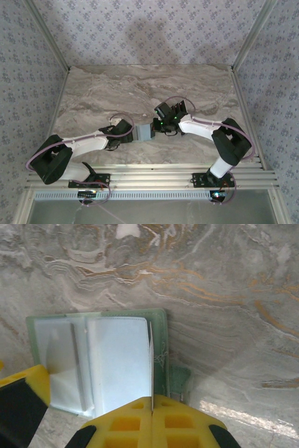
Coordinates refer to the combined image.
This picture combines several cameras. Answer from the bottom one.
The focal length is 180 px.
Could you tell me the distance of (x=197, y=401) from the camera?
0.129 metres

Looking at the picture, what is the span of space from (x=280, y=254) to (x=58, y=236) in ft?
0.590

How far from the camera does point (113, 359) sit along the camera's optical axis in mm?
148

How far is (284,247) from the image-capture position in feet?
0.316

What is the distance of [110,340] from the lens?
14.7 cm

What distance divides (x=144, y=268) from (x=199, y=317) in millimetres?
55

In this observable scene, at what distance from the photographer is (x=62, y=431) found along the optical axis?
204 mm

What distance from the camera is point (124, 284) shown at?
0.473 ft

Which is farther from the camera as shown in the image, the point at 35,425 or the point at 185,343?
the point at 35,425

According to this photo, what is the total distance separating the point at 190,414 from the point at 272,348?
0.224ft

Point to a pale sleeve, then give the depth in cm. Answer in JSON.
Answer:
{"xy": [119, 364], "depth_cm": 14.6}

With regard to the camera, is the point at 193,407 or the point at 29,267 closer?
the point at 193,407

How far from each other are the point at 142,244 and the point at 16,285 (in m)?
0.169

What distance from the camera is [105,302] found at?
15.5 cm

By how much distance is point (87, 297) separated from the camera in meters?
0.163

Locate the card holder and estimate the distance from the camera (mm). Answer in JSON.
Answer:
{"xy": [161, 350], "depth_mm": 131}

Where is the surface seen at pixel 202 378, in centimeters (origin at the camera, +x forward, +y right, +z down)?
(12.5, 3.6, 2.9)

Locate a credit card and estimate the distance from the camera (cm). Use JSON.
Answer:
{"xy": [152, 364], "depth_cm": 12.4}

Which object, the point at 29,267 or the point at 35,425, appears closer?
the point at 35,425

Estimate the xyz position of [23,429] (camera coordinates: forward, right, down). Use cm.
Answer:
(14.7, -10.3, 7.6)
